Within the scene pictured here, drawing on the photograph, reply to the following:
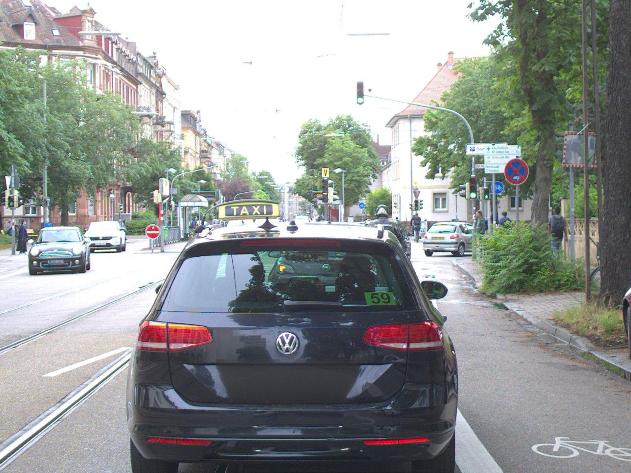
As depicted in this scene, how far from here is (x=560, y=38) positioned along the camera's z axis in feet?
85.6

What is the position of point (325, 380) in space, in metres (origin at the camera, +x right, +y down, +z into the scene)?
(0.05, 0.68, 6.43)

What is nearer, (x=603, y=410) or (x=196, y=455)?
(x=196, y=455)

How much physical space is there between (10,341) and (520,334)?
6.75 metres

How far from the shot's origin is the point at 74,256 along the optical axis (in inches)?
1605

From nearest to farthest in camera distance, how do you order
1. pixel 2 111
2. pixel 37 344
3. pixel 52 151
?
pixel 37 344 < pixel 2 111 < pixel 52 151

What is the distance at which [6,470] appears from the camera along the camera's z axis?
8059 millimetres

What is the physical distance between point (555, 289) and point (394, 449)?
21.5m

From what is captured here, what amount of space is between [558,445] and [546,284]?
61.3ft

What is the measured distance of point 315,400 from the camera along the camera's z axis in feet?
21.2

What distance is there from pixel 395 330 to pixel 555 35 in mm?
23049

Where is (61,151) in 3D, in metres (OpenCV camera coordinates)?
(-14.90, -4.95, 79.41)

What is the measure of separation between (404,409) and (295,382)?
1.75 feet

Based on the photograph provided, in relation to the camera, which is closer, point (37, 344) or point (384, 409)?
point (384, 409)

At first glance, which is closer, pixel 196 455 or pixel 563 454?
pixel 196 455

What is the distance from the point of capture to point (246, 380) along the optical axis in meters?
6.42

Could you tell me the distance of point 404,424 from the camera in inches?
251

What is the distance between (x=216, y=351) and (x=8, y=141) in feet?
221

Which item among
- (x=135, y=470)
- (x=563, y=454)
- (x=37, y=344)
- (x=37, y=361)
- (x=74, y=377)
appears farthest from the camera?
(x=37, y=344)

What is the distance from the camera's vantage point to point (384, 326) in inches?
256

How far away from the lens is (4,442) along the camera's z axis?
9.16 metres

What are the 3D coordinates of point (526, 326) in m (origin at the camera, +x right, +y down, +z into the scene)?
(3.09, 1.31, 19.75)

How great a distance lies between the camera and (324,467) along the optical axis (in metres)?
6.39
